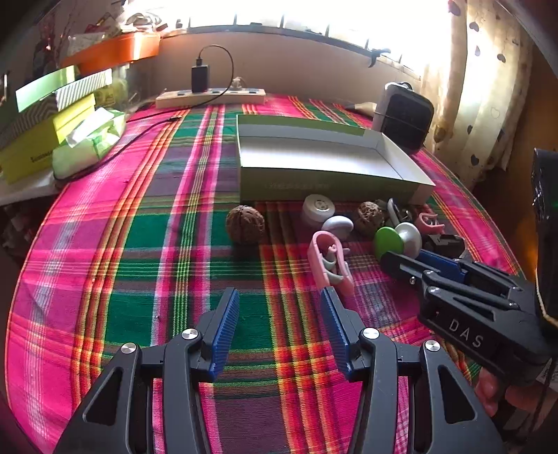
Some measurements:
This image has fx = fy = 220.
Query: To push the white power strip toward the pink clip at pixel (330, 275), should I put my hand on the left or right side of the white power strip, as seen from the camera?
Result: left
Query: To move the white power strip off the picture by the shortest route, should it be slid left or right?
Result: left
